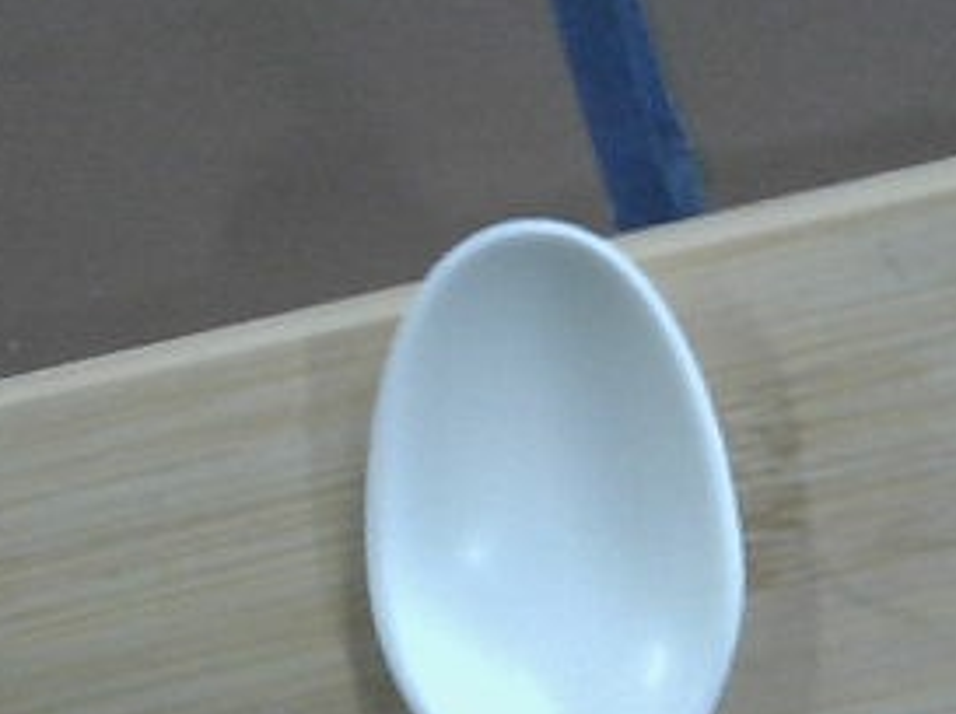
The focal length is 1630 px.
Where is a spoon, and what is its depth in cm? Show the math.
Position in the image: (551, 561)
Edge pixels: (376, 626), (740, 626)
Size in the image = 740 − 376 = 364 px
Physical size ≈ 3.2 cm
Distance = focal length × physical size ÷ size in the image = 1630 × 3.2 ÷ 364 = 14.3 cm
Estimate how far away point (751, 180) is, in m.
0.170
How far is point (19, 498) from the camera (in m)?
0.155
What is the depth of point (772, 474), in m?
0.154
